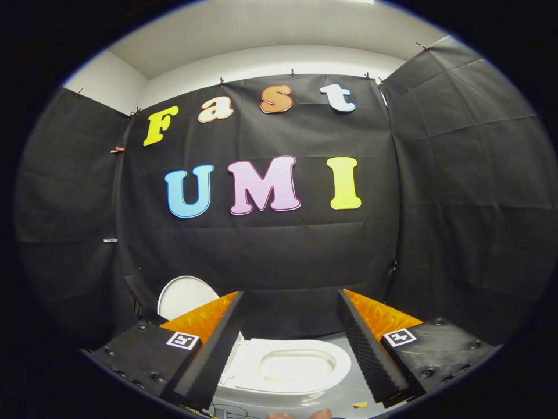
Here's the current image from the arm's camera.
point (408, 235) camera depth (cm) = 82.5
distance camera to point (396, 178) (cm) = 89.0
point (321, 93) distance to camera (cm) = 95.3
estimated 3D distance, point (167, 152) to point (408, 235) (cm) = 158.7
